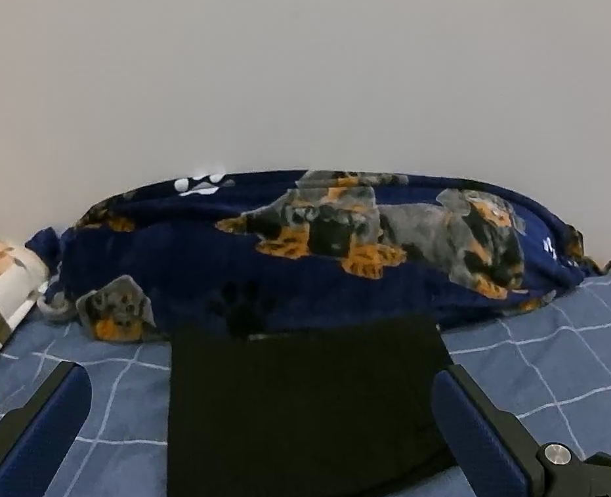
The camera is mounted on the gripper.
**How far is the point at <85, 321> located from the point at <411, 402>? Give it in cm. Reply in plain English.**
As the crow flies, the point at <85, 321> to the point at <411, 402> is 40.3 cm.

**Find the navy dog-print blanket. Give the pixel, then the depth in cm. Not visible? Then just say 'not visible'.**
<323, 243>, 49.1 cm

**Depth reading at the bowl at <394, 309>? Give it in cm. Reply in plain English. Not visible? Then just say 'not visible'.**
not visible

